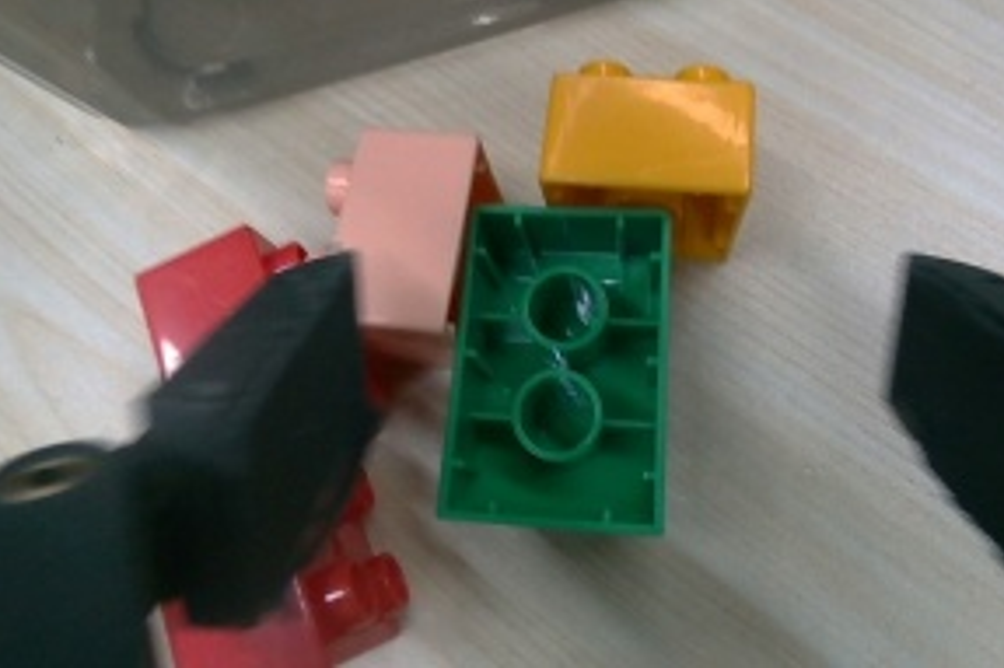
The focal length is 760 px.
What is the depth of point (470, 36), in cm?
15.6
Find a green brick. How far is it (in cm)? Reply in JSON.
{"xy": [554, 438], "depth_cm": 11.4}
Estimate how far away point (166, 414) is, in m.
0.064
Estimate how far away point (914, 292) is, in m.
0.088
